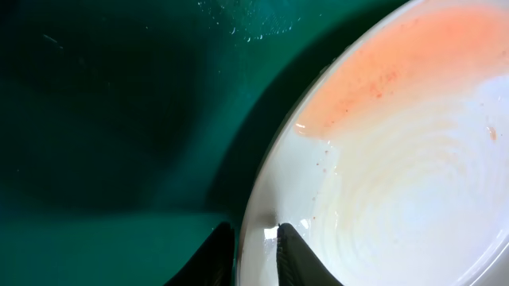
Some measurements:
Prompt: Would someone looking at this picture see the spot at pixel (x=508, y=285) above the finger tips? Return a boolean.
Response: False.

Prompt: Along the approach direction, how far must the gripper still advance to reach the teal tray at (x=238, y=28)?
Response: Roughly 1.5 cm ahead of the tips.

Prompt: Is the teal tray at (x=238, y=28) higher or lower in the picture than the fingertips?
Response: The teal tray at (x=238, y=28) is higher in the picture.

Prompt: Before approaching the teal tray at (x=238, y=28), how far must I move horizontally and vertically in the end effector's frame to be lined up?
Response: The gripper should go 0.4 cm left and 6.9 cm up.

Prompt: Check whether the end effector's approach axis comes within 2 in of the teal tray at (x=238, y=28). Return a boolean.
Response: false

